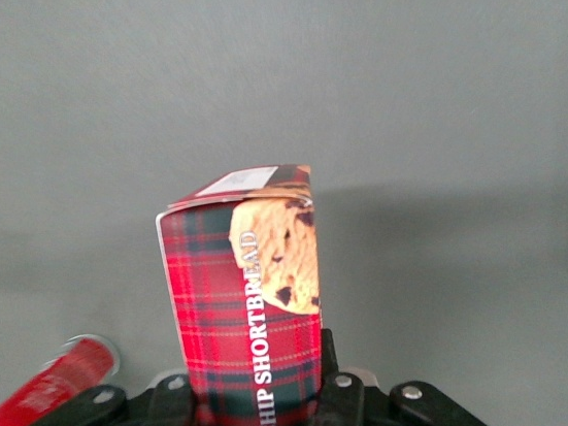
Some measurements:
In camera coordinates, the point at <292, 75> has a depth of 11.5 inches.
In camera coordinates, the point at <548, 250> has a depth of 12.2 inches.
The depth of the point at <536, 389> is 13.3 inches.
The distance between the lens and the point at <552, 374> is 13.1 inches.
